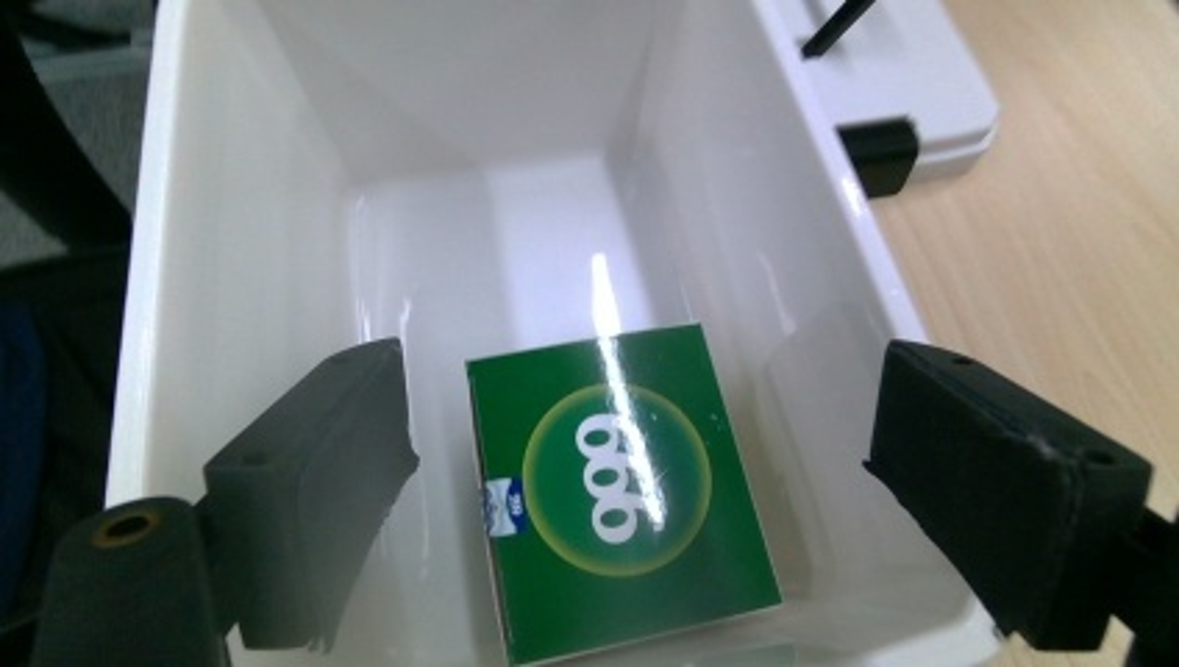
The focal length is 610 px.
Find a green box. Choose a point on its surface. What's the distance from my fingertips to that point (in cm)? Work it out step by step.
Where the fingertips would meet: at (636, 368), depth ~ 11.2 cm
Green box: at (624, 532), depth ~ 16.6 cm
Ahead = object depth - fingertip depth = 16.6 - 11.2 = 5.4 cm
Right of the fingertips ~ 0.1 cm
Down from the fingertips ~ 4.8 cm
Total distance = sqrt(ahead**2 + right**2 + down**2) = sqrt(5.4**2 + 0.1**2 + 4.8**2) = 7.2 cm
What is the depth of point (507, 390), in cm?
18.0
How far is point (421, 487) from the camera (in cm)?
24.6
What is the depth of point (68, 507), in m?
0.302
